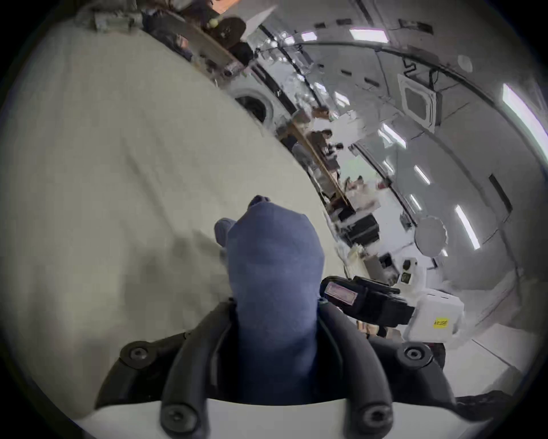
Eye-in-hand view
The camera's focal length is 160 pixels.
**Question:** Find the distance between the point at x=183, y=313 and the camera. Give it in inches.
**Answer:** 4.6 in

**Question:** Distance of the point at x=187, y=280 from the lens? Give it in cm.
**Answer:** 14.0 cm

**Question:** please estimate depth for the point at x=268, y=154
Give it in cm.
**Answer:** 64.2 cm

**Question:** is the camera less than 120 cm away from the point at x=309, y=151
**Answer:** No

